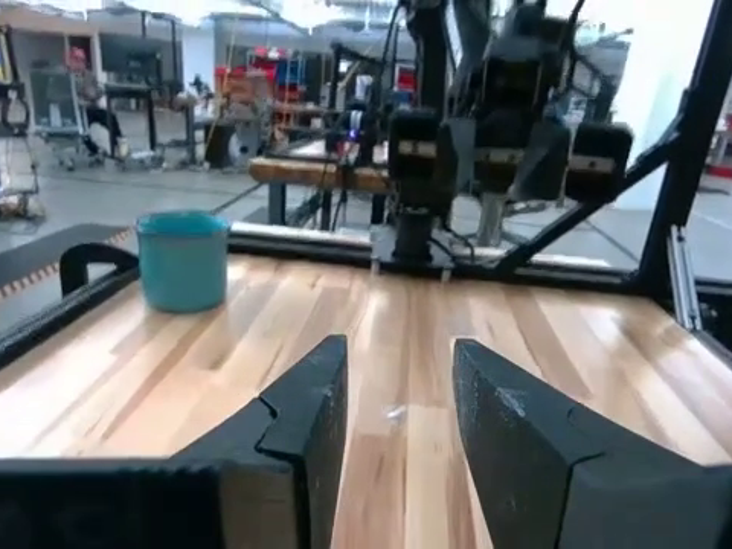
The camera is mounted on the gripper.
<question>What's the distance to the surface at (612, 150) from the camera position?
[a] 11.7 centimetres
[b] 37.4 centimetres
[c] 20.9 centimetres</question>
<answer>b</answer>
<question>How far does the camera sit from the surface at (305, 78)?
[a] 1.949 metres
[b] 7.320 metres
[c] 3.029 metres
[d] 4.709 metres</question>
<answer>d</answer>
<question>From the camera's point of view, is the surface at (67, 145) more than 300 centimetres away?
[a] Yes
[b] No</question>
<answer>a</answer>
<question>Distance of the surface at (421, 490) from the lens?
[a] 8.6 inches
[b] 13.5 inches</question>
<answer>b</answer>
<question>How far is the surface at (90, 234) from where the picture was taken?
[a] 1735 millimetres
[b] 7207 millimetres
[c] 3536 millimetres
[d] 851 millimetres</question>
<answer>c</answer>
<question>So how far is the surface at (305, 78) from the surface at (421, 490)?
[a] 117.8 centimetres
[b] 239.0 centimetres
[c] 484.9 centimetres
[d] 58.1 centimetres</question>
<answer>c</answer>
